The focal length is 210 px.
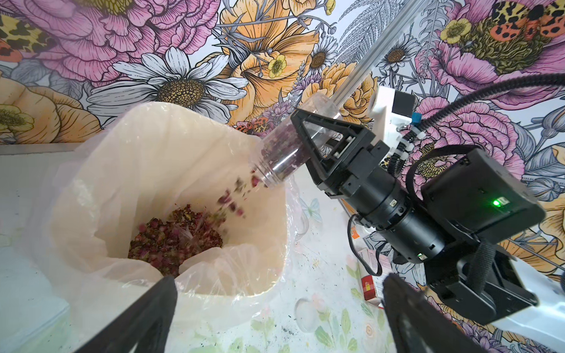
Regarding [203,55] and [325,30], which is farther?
[325,30]

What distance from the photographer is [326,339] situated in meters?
0.489

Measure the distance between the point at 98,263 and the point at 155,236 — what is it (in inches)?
10.03

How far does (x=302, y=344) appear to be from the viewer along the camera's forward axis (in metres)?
0.457

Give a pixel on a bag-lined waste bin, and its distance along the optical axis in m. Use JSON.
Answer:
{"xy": [145, 117], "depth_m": 0.251}

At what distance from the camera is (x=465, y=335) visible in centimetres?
6.0

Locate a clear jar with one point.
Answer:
[281,153]

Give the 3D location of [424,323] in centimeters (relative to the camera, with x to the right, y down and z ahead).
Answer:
(4.5, 4.4, 6.9)

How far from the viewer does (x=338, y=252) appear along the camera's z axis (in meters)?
0.656

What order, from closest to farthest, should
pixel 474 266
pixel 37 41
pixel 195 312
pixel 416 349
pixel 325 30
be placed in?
pixel 416 349 < pixel 195 312 < pixel 474 266 < pixel 37 41 < pixel 325 30

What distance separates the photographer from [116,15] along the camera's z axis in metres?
0.327

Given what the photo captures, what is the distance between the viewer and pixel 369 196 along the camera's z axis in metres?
0.230

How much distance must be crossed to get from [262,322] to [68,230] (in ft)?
1.273

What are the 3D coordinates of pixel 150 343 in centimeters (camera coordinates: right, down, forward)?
(-4.7, 5.6, 7.8)

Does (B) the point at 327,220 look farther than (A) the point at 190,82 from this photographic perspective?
Yes

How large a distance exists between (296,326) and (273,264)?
1.069 ft

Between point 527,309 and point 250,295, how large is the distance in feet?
0.866

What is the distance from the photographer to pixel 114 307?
16.3 cm

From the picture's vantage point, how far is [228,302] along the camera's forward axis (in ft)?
0.609
